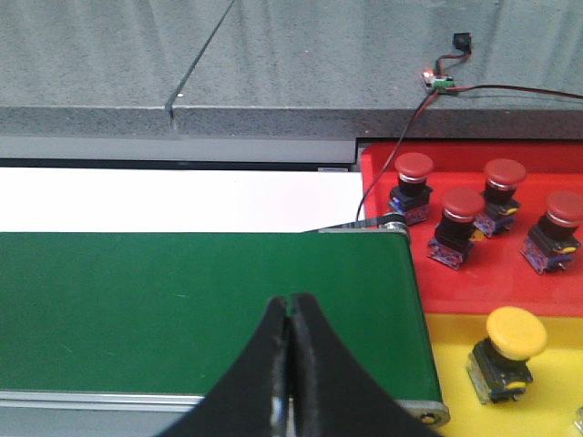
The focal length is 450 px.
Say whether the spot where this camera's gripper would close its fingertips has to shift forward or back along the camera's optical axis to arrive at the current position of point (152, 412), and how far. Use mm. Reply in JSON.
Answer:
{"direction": "forward", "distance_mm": 182}

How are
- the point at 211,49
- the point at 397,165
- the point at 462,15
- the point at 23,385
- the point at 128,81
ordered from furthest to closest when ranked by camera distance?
the point at 462,15, the point at 211,49, the point at 128,81, the point at 397,165, the point at 23,385

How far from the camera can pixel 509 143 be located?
528 millimetres

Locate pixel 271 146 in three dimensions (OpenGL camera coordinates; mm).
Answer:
(-22, 78, -566)

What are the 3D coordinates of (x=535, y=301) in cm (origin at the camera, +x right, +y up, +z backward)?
(22.1, -8.4, -40.5)

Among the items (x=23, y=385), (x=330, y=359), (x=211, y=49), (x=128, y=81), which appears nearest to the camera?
(x=330, y=359)

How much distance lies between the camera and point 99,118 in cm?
53.9

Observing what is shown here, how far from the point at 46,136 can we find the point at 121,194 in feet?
0.409

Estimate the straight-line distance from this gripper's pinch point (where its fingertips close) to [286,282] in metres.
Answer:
0.238

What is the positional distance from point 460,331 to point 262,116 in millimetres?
307

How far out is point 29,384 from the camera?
0.970 feet

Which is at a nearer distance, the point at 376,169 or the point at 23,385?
the point at 23,385

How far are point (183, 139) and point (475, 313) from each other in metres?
0.393

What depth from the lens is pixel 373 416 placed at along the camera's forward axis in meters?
0.065

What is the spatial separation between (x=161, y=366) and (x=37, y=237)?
0.191 m

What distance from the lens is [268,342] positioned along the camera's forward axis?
0.287ft

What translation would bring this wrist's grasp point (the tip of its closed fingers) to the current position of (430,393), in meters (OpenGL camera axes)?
(0.085, -0.083, -0.163)

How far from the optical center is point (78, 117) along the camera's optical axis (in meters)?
0.542

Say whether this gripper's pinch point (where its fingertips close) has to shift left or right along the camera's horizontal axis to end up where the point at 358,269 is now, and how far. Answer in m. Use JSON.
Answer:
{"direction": "right", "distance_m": 0.053}

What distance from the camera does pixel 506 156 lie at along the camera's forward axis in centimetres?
53.7

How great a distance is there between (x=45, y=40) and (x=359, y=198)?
1.822 feet

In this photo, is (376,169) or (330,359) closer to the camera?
(330,359)

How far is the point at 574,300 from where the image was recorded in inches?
15.90

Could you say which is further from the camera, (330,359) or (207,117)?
(207,117)

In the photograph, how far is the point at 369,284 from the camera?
34.7 cm

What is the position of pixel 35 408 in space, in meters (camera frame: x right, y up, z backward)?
(-0.168, -0.134, -0.301)

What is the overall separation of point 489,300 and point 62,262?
374mm
